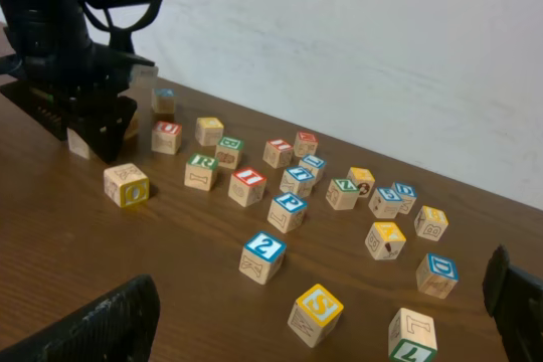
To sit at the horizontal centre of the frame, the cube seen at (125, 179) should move right.
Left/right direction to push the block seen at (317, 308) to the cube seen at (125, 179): left.
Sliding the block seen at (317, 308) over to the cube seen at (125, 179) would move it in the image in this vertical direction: up.
